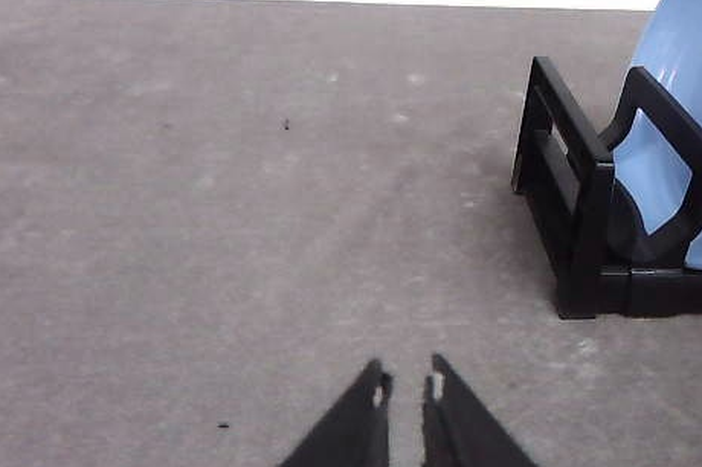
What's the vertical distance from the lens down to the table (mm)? 206
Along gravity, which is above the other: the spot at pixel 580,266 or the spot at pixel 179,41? spot at pixel 580,266
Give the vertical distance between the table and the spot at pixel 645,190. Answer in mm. 27
